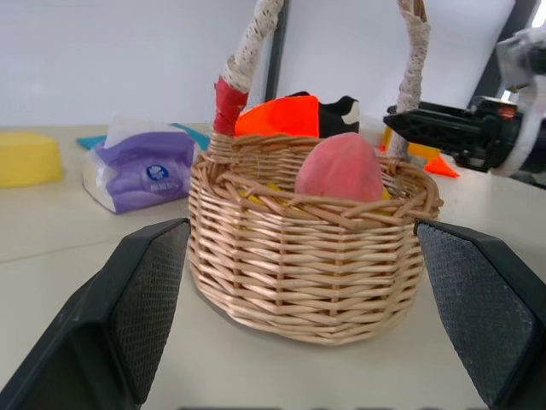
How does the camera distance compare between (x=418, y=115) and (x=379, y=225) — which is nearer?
(x=379, y=225)

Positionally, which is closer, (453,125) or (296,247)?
(296,247)

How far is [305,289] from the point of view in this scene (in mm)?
209

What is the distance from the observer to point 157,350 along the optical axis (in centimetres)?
7.7

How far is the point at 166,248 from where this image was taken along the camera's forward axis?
8.3cm

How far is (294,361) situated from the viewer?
0.701 ft

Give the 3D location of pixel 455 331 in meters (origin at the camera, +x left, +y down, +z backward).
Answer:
(-0.045, 0.031, -0.082)

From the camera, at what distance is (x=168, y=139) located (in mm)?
394

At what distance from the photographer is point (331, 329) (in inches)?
8.61

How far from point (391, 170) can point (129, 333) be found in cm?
29.7

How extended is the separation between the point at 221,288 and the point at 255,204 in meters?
0.07

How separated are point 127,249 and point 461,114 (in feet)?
0.97

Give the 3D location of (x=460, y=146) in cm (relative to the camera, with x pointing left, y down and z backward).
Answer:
(-15.3, -4.9, -27.2)

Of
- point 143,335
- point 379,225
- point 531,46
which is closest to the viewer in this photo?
point 143,335

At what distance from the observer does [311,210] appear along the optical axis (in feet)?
0.64

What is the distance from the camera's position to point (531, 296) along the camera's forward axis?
0.06 m

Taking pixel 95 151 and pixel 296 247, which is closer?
pixel 296 247

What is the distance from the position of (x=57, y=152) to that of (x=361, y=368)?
1.313 feet

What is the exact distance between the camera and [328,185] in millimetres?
252

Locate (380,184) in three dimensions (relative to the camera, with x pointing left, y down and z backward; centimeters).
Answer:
(-8.5, -1.7, -26.4)

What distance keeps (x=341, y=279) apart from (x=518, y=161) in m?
0.18

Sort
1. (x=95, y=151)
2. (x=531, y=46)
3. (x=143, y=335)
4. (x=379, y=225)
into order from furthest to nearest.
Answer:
(x=95, y=151) → (x=531, y=46) → (x=379, y=225) → (x=143, y=335)

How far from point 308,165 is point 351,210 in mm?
79
